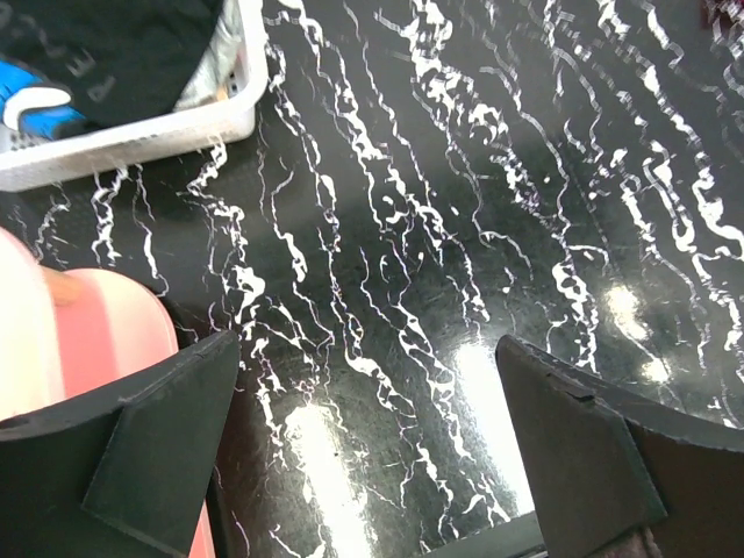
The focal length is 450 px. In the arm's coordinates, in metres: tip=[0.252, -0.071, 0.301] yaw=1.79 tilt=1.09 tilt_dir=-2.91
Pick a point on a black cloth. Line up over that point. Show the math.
Black cloth: pixel (124, 57)
Where the gripper would land: (378, 371)
Offset right in the picture ≈ -0.242 m
Offset up in the picture ≈ 0.283 m
Picture right, in the arm's axes = (cos(yaw), sin(yaw)) = (cos(1.79), sin(1.79)) = (-0.217, 0.976)
Picture up, in the arm's axes = (-sin(yaw), cos(yaw)) = (-0.976, -0.217)
Move = offset right × picture right + offset up × picture up = -0.242 × (-0.217, 0.976) + 0.283 × (-0.976, -0.217) = (-0.224, -0.298) m
Goal = tip + move = (0.252, -0.071) + (-0.224, -0.298) = (0.028, -0.369) m
Length of the move = √((-0.224)² + (-0.298)²) = 0.373 m
Lined up before moving (within 0.02 m)? 0.373 ≥ 0.02, so no
